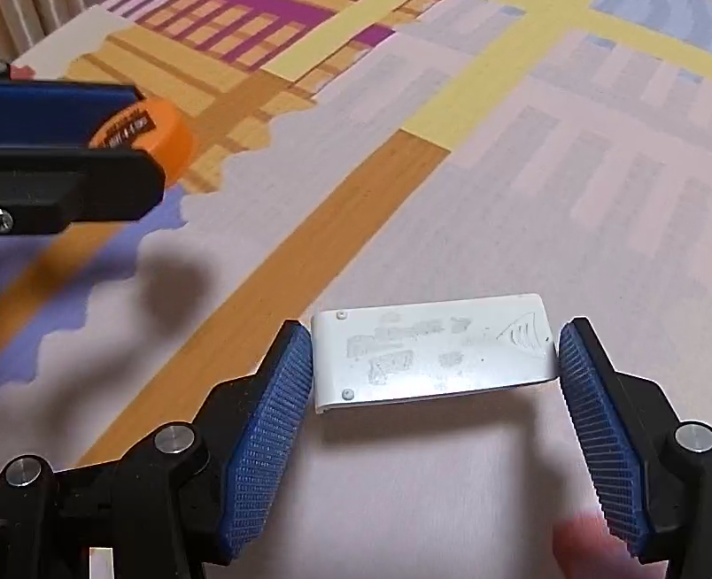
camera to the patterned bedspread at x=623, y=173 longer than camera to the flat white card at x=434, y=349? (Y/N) Y
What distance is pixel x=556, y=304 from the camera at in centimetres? approximately 15.9 cm
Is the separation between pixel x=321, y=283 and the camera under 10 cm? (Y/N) N
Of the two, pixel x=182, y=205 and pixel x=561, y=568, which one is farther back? pixel x=182, y=205
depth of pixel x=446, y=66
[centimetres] approximately 23.1 cm
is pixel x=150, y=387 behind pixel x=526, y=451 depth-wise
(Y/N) Y
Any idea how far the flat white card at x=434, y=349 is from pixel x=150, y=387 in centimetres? approximately 9.7 cm
